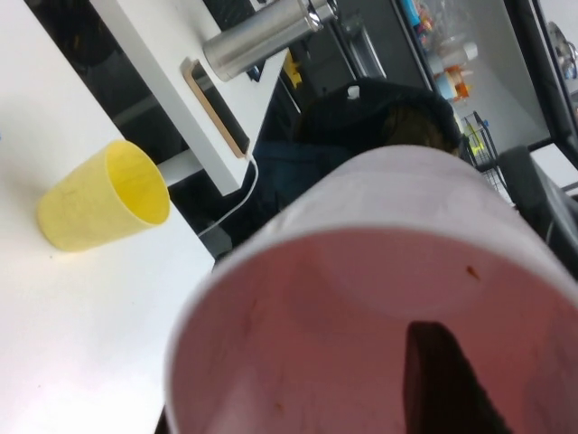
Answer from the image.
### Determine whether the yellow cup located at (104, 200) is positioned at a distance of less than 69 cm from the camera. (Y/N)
Y

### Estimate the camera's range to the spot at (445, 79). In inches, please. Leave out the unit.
88.1

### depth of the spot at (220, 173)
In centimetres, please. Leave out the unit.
71.5

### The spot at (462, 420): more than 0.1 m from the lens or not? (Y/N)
N

